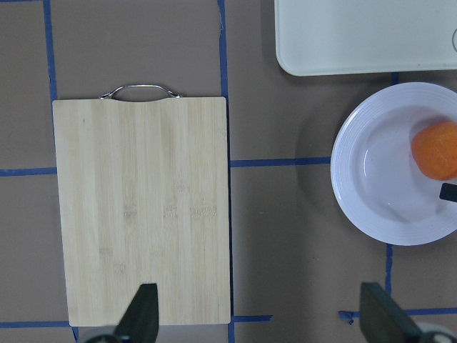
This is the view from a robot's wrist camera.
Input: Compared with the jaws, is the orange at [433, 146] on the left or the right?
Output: Right.
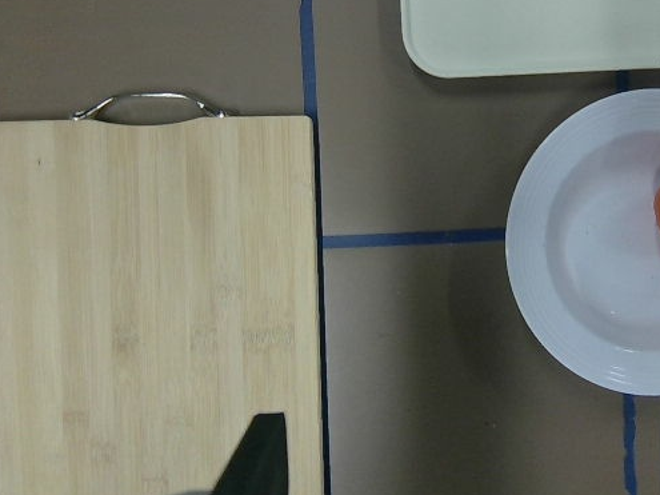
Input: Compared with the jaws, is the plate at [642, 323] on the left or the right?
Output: Right.
